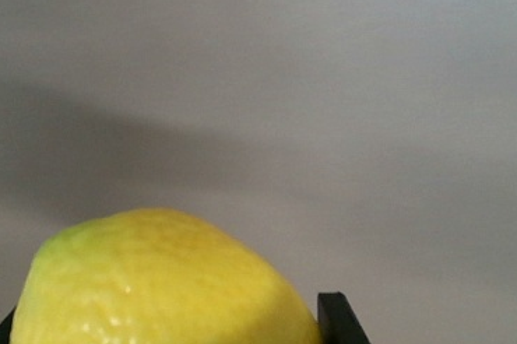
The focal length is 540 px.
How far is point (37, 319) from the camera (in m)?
0.122
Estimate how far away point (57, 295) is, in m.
0.126
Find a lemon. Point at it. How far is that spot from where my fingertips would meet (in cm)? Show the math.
Where the fingertips would meet: at (185, 305), depth ≈ 16.4 cm
Lemon: at (157, 333), depth ≈ 11.7 cm
Ahead = object depth - fingertip depth = 11.7 - 16.4 = -4.7 cm
Right of the fingertips ≈ -0.3 cm
Down from the fingertips ≈ -1.1 cm
Total distance = √(ahead² + right² + down²) = √((-4.7)² + (-0.3)² + (-1.1)²) = 4.8 cm
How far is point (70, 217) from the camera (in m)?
0.267
